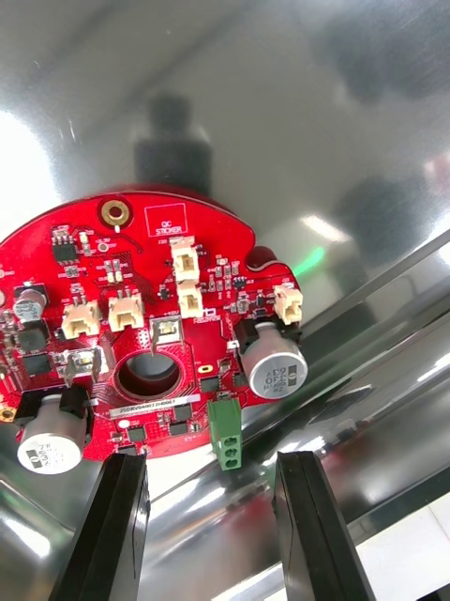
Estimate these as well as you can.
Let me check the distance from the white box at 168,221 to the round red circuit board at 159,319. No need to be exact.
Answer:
3 centimeters.
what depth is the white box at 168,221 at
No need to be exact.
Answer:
9 centimeters.
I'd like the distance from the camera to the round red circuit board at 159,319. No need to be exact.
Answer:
10 centimeters.
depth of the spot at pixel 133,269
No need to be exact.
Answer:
9 centimeters.
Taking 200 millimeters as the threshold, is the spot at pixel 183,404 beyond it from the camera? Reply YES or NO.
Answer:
NO.
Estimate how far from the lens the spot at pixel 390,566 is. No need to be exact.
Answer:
17 centimeters.
